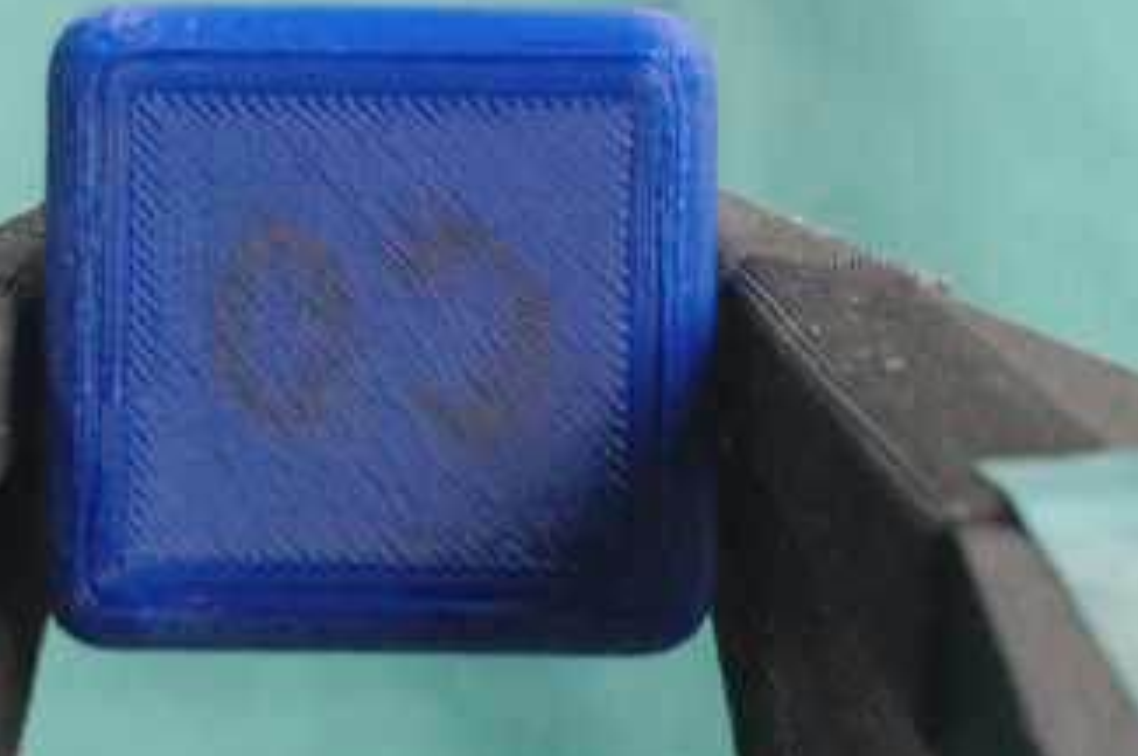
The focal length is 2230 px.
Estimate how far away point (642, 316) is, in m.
0.140
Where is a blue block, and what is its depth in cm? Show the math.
Location: (386, 257)
Edge pixels: (52, 326), (713, 332)
Span in the image = √((713 - 52)² + (332 - 326)²) = 661 px
Real span ≈ 4.2 cm
Distance from the camera = focal length · real span / span in the image = 2230 · 4.2 / 661 = 14.2 cm
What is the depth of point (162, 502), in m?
0.140
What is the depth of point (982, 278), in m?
0.485
